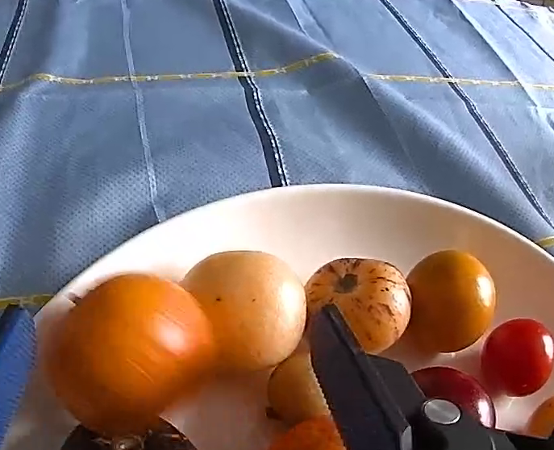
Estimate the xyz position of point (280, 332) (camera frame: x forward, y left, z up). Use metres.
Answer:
(0.156, -0.002, -0.034)

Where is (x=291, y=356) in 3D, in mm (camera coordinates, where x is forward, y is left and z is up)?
(159, -6, -43)

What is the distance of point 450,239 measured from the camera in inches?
7.86

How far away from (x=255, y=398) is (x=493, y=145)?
0.231 meters

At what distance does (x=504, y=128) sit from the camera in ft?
1.043

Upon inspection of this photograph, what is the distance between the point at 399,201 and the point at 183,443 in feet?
0.411

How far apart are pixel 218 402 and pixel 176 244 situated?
57 millimetres

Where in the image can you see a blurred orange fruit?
(128,350)

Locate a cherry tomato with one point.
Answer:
(519, 356)

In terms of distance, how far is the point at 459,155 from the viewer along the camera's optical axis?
10.97 inches

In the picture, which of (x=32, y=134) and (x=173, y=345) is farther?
(x=32, y=134)

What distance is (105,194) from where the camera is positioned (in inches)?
8.85

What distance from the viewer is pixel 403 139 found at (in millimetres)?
280

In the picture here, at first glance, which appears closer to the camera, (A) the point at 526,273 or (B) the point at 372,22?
(A) the point at 526,273

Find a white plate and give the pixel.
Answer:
[334,201]

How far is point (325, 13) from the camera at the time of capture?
15.11 inches

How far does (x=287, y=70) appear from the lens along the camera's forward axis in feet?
1.031

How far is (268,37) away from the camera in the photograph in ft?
1.096

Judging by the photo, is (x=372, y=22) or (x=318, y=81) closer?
(x=318, y=81)
